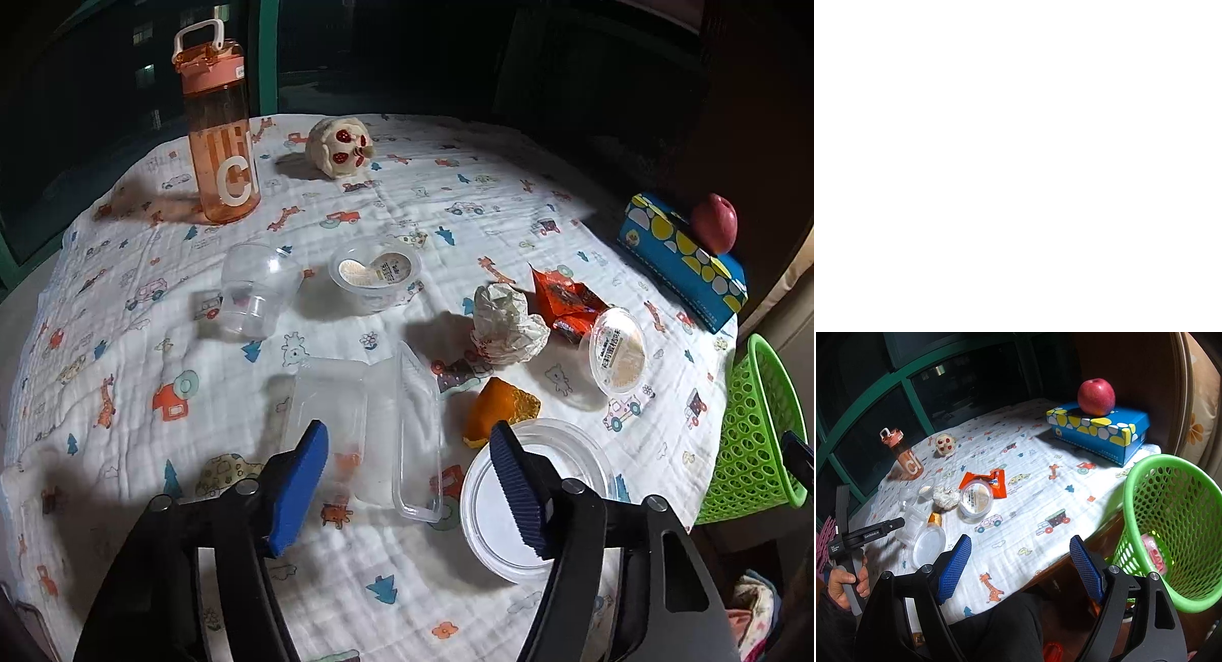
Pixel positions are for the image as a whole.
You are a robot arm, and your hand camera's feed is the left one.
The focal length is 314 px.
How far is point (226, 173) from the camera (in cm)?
24.8
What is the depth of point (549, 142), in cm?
63.0
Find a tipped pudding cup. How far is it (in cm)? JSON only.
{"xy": [615, 352], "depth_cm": 20.3}
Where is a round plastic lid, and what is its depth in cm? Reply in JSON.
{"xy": [495, 517], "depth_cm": 14.8}
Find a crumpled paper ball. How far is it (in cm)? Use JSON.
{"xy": [504, 327], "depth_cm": 18.4}
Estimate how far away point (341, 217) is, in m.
0.31
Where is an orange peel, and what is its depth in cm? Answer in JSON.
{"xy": [501, 409], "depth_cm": 17.8}
